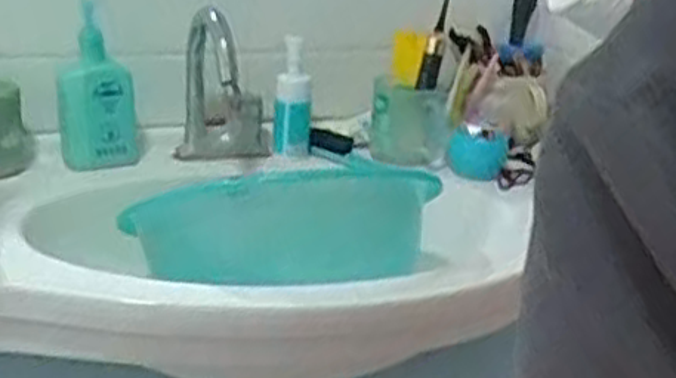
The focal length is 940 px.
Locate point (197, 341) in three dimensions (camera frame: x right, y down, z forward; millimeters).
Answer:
(-125, 137, 825)

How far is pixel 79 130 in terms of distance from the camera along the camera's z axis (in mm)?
1068

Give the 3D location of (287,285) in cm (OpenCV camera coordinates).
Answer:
(-4.8, 9.3, 89.4)

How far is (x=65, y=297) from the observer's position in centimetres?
78.4

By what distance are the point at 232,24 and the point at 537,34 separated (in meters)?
0.459

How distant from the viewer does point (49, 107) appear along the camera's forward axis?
1.107 metres

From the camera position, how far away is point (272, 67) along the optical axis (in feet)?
3.897

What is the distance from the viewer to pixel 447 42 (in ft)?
4.052

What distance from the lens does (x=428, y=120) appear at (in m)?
1.214

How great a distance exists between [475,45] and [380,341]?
54.9 centimetres

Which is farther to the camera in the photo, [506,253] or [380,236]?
[506,253]

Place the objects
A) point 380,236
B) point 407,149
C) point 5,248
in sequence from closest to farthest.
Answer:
point 5,248
point 380,236
point 407,149

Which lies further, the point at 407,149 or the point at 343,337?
the point at 407,149

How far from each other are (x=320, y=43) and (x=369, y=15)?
107 millimetres

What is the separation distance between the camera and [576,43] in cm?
106.9

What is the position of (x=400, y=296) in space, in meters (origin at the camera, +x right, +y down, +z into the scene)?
(0.058, 0.101, 0.887)

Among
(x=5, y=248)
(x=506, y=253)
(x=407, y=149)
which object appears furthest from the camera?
(x=407, y=149)

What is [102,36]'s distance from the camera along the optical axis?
108.7 centimetres

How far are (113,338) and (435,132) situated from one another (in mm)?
561

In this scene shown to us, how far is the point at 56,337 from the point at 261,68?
47.4cm

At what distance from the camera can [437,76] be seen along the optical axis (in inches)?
47.80

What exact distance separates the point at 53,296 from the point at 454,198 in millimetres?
504

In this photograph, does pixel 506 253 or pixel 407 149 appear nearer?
pixel 506 253
